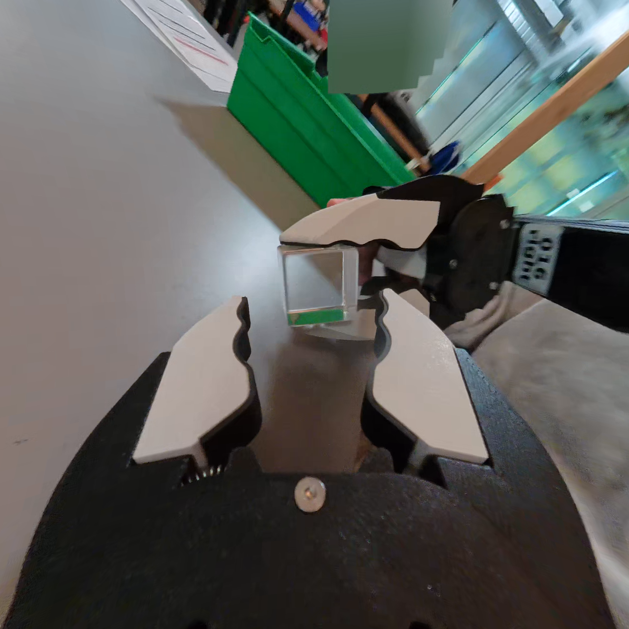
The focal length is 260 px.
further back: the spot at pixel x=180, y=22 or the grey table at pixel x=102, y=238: spot at pixel x=180, y=22
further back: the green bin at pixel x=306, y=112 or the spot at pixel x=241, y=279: green bin at pixel x=306, y=112
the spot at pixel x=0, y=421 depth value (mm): 99
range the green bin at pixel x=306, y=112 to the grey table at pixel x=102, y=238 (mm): 299
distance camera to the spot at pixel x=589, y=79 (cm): 184.6
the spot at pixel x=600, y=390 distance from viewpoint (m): 0.194
